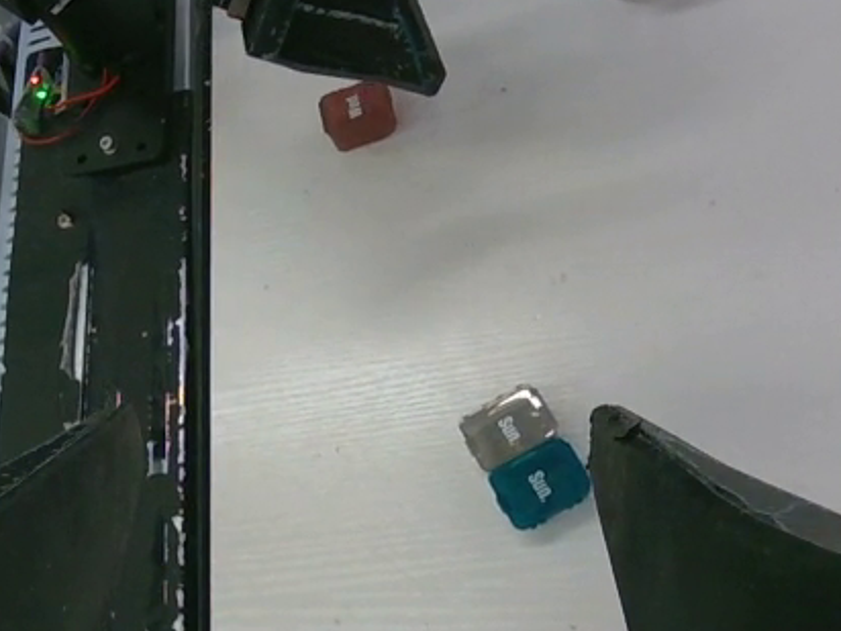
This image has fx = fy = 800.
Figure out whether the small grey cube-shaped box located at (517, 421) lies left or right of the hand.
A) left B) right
B) right
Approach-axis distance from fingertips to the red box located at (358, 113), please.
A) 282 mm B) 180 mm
A) 282 mm
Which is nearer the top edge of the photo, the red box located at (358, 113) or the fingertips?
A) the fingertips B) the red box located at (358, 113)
B) the red box located at (358, 113)
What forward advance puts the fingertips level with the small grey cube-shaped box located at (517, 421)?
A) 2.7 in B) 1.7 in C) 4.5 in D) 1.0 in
C) 4.5 in
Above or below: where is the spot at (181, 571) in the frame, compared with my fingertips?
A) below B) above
A) below
